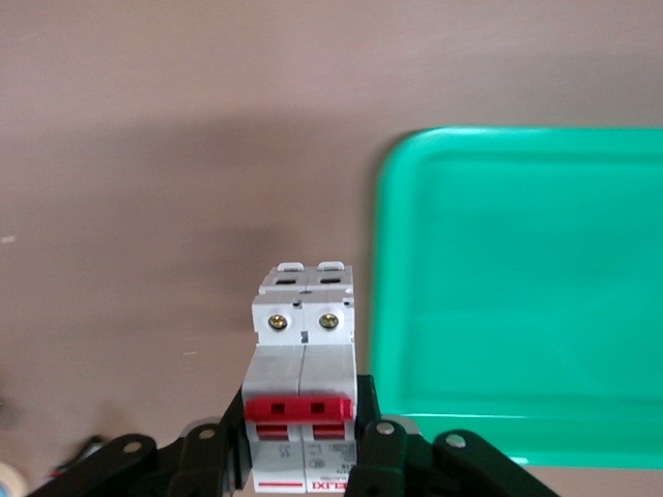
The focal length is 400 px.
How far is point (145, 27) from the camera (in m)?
0.245
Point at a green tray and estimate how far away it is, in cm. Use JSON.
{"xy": [516, 333], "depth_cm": 31.4}
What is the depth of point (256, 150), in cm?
27.0
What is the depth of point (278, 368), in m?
0.132
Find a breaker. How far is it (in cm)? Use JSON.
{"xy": [300, 382], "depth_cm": 12.5}
